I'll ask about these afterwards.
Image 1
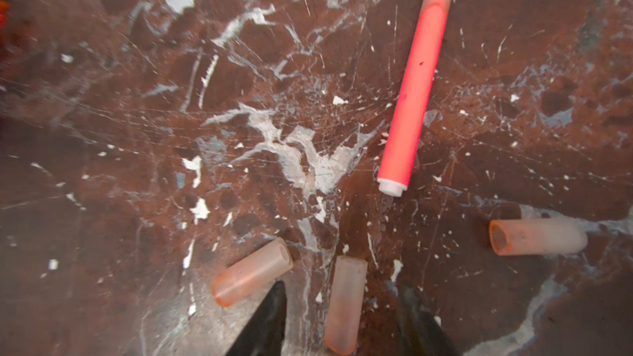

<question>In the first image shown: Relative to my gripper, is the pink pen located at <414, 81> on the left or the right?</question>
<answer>right</answer>
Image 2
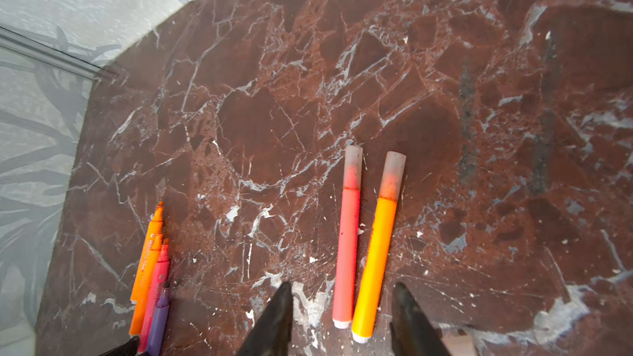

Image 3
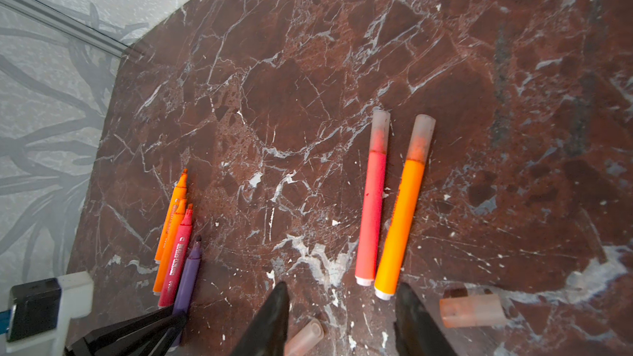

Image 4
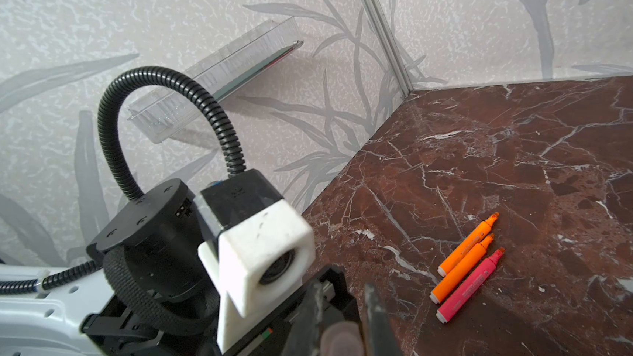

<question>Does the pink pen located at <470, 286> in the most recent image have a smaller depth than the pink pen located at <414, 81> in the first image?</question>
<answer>no</answer>
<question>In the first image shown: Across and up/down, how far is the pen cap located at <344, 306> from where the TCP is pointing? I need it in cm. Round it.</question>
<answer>0 cm right, 3 cm down</answer>
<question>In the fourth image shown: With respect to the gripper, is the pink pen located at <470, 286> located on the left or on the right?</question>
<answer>right</answer>
